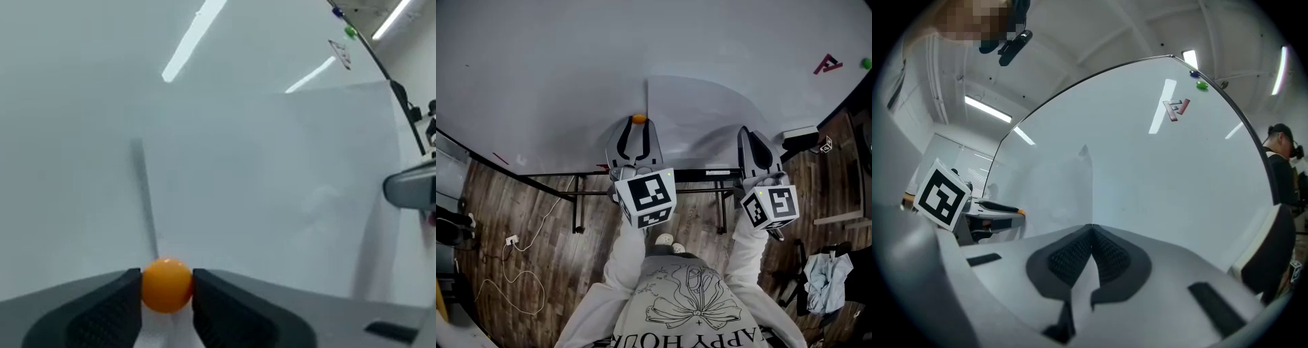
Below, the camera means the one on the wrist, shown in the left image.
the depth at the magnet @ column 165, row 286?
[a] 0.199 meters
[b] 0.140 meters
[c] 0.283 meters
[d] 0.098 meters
d

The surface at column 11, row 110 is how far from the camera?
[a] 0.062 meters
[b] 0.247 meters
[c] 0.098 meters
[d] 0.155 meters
c

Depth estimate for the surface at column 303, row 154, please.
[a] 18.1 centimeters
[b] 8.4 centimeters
a

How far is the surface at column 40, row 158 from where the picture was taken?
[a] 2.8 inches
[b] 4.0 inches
b

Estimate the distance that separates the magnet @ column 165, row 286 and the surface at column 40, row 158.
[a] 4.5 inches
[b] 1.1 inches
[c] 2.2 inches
a

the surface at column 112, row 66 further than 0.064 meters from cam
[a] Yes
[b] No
a

